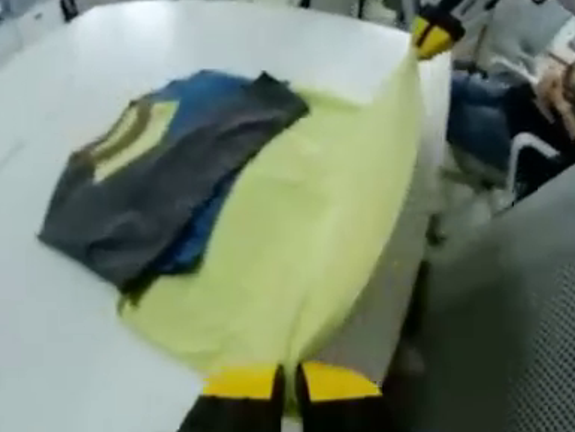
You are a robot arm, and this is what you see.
Of pixel (21,162) and pixel (341,257), the one with the larger depth is pixel (21,162).
In the depth comparison of pixel (389,329) and pixel (345,265), the closer one is pixel (345,265).
Out of pixel (251,292) and pixel (287,88), closest to the camera is pixel (251,292).
The distance between the lens and pixel (78,341) is 21 cm.
The Euclidean distance from pixel (78,341) to pixel (389,329) measures 26 cm.
